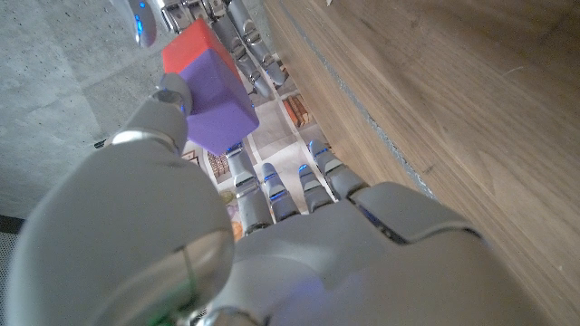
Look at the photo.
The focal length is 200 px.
1. camera to the spot at pixel (387, 151) distance pls
[mm] Roughly is fine.
316
2. Need to know how much deeper the spot at pixel (133, 53) is than the spot at pixel (319, 40). [mm] Roughly is fine.
303
3. How far is the spot at pixel (57, 78) from me, looking through this camera? [mm] Roughly is fine.
677
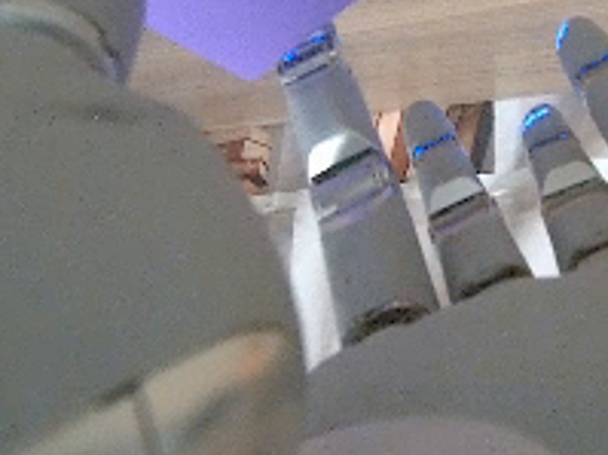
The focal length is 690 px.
4. camera to the spot at pixel (447, 163) distance pls
[mm] Roughly is fine.
161
5. Need to know how much deeper the spot at pixel (444, 65) is than the spot at pixel (371, 7). [mm] Roughly is fine.
78
6. How far is the spot at pixel (511, 160) from me, looking through this camera? [mm] Roughly is fine.
560
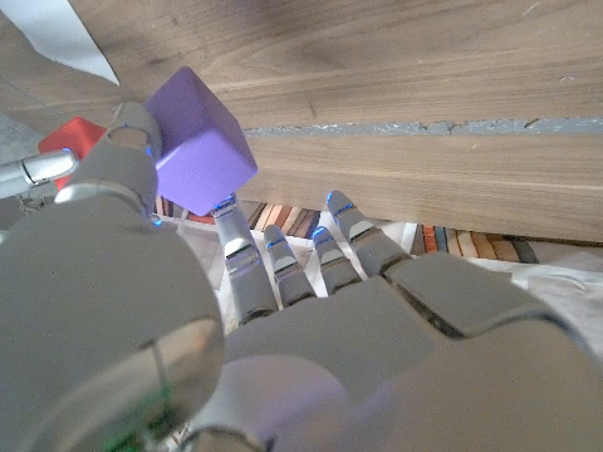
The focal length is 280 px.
7. camera to the purple block at (201, 142) distance pls
[mm] Roughly is fine.
117
8. How far is the spot at pixel (532, 206) from me, looking through this camera? [mm] Roughly is fine.
355
